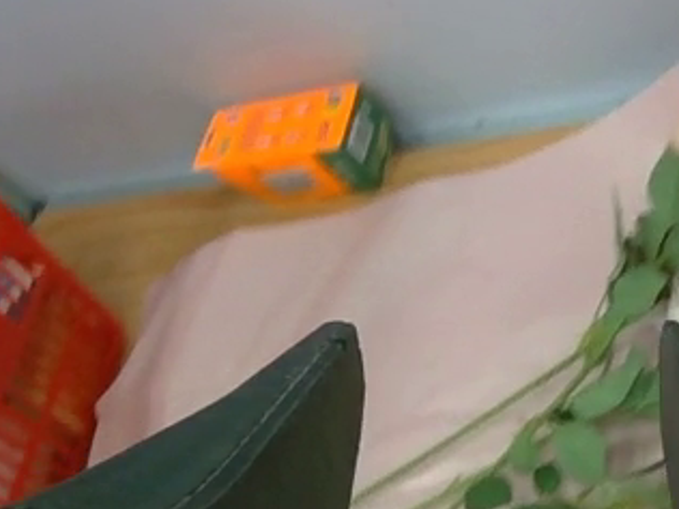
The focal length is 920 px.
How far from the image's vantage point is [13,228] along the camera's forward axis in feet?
2.552

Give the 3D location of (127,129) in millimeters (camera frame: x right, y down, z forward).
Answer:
(-204, -125, 968)

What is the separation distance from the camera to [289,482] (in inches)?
4.11

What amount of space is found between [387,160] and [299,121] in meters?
0.085

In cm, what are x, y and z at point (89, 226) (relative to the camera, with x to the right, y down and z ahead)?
(-25.2, -3.0, 101.8)

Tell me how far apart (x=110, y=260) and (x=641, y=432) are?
1.915 ft

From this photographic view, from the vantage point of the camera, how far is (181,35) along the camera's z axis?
83.2 centimetres

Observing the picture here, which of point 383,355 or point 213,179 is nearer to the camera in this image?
point 383,355

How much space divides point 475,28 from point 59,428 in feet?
1.521

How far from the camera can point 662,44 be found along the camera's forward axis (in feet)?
2.266

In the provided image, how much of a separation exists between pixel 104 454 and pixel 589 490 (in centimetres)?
41.9

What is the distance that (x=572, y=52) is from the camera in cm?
72.3

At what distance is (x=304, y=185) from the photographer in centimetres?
84.0

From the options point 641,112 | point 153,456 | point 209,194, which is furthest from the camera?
point 209,194

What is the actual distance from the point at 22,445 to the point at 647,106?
541 mm

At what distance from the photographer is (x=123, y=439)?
792 millimetres

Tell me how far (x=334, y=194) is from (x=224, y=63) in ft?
0.494

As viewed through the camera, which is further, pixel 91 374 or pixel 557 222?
pixel 91 374

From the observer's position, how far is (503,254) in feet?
2.324

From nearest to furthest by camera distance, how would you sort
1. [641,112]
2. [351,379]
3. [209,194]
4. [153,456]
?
[153,456] → [351,379] → [641,112] → [209,194]

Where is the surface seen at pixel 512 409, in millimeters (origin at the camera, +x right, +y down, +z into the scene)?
(120, 107, 628)

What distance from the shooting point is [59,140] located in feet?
3.339

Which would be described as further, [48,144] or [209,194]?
[48,144]
